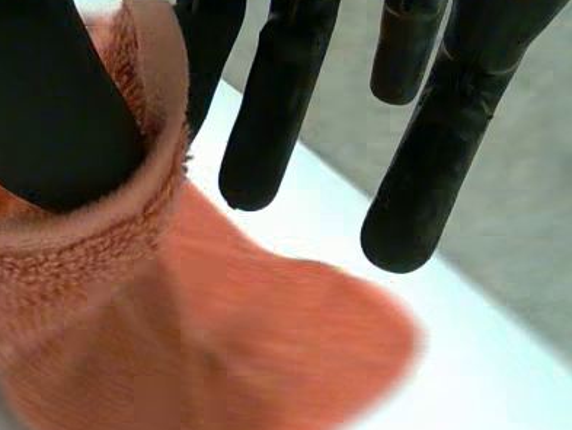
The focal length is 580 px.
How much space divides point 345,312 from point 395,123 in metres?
0.332

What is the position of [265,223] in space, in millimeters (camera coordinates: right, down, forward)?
(-16, 7, 441)

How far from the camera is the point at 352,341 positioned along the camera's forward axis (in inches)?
14.47

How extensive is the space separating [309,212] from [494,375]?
205 mm

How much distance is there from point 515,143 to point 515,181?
39 millimetres

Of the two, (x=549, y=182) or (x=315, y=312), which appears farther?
(x=549, y=182)

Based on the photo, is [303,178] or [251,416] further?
[303,178]

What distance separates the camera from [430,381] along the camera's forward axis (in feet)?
1.304

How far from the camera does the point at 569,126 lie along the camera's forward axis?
0.608m

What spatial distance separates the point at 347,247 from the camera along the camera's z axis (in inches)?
20.09

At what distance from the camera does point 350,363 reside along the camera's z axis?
34.5 centimetres

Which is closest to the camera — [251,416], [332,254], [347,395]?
[251,416]

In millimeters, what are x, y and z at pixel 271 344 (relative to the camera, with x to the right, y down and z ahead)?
(-8, 71, 312)

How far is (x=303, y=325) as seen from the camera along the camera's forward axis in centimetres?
34.5

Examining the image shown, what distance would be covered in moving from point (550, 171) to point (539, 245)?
0.078 m

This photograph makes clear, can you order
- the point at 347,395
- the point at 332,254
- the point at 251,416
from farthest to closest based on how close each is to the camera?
the point at 332,254, the point at 347,395, the point at 251,416

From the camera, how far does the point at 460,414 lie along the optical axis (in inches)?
15.20

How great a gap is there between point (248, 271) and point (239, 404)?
10.9 cm

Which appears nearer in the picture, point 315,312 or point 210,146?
point 315,312

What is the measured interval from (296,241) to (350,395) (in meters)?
0.154

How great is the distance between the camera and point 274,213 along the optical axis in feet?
1.537

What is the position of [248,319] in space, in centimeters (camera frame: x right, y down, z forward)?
(-2.1, 5.8, 31.7)

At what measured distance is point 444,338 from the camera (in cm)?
47.8
